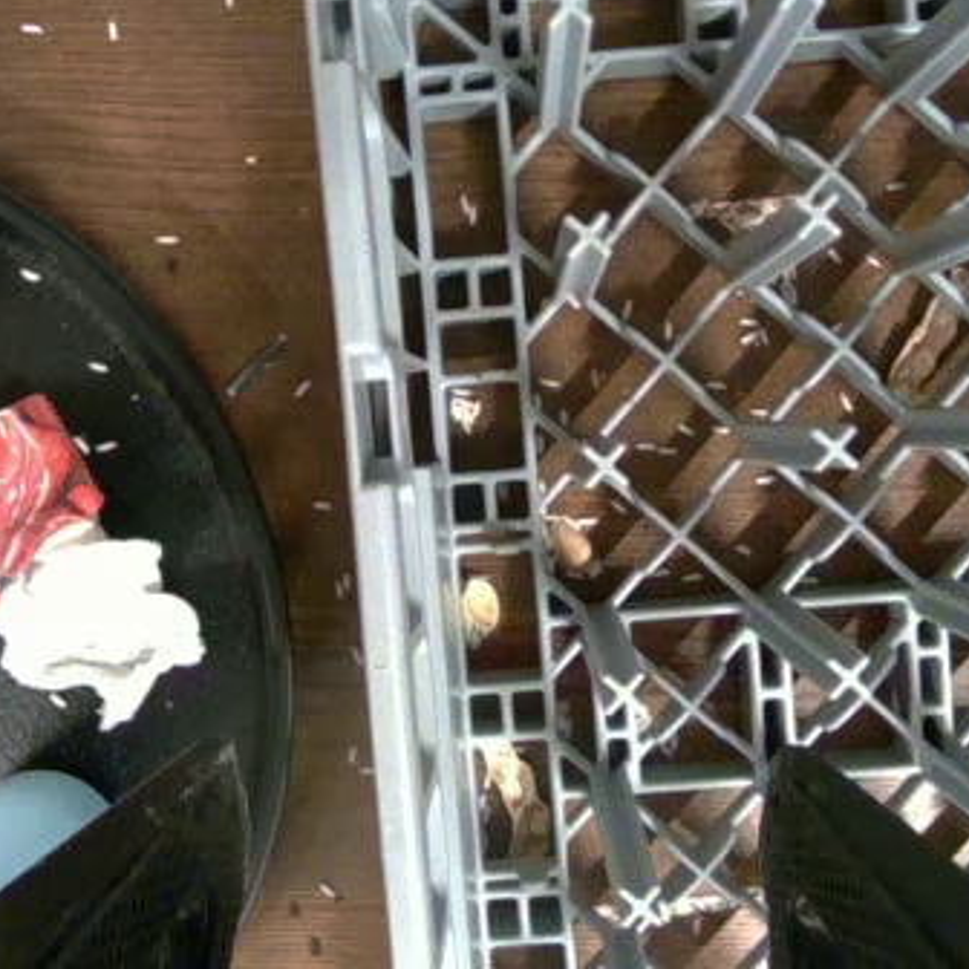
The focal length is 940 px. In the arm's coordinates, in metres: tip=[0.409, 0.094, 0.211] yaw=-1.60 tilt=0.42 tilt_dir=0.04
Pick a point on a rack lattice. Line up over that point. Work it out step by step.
Rack lattice: pixel (872, 364)
Where the gripper would land: (510, 555)
Error right in the picture ~ 0.117 m
Error up in the picture ~ 0.062 m
Picture right, in the arm's axes = (cos(yaw), sin(yaw)) = (cos(-1.60), sin(-1.60)) = (-0.029, -1.000)
Picture up, in the arm's axes = (-sin(yaw), cos(yaw)) = (1.000, -0.029)
Move = error right * picture right + error up * picture up = 0.117 * (-0.029, -1.000) + 0.062 * (1.000, -0.029) = (0.059, -0.119) m
New position = tip + move = (0.409, 0.094) + (0.059, -0.119) = (0.468, -0.025) m
Length of the move = sqrt(0.059**2 + (-0.119)**2) = 0.133 m
Lined up before the move (within 0.02 m)? 0.133 >= 0.02, so no
